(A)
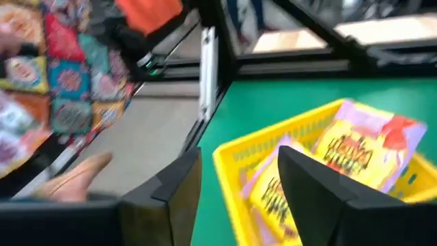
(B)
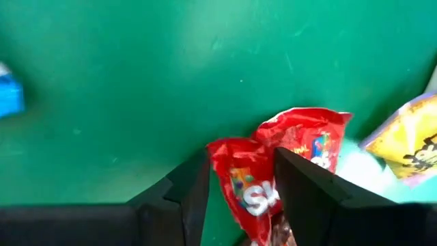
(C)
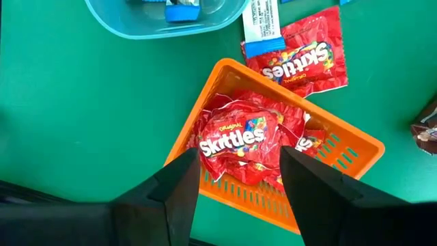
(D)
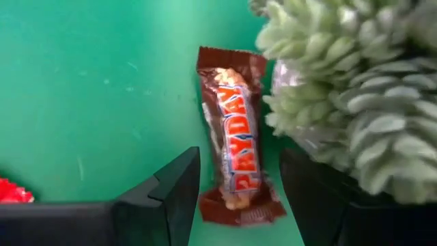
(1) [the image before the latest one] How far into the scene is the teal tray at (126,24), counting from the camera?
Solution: It's 15.7 cm away.
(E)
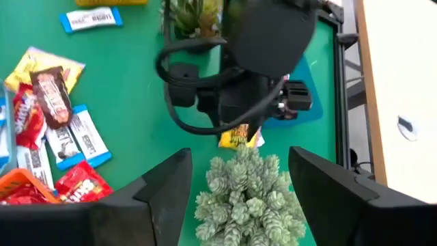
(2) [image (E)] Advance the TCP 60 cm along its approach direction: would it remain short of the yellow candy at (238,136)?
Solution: nope
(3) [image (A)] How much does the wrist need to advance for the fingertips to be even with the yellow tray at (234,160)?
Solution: 11.1 cm along the approach axis.
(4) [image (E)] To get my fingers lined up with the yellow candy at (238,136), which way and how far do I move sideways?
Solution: That's 2.6 cm right.
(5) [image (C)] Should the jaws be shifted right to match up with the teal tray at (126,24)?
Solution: nope
